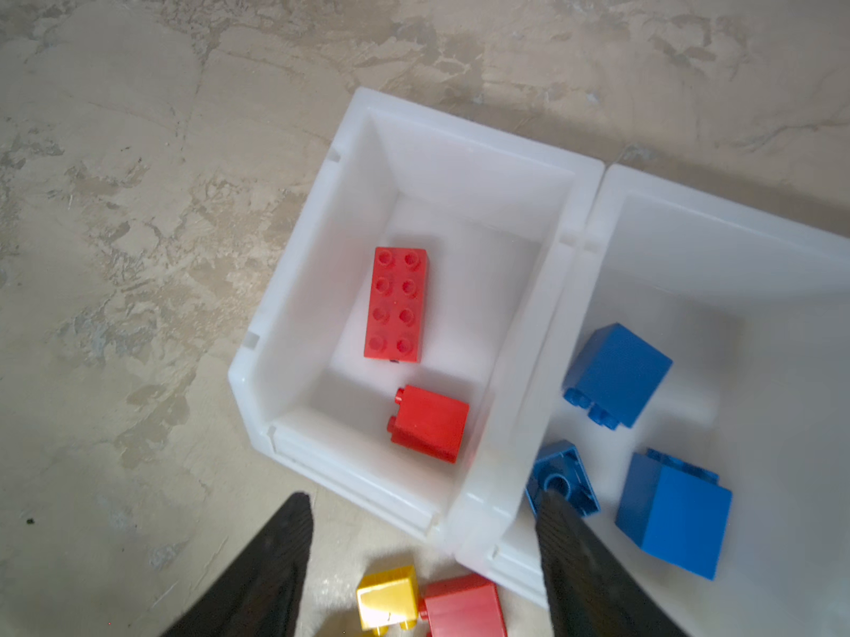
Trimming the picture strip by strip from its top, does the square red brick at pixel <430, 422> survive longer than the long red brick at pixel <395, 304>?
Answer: Yes
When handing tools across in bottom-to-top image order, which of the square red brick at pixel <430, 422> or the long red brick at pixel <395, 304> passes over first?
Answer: The square red brick
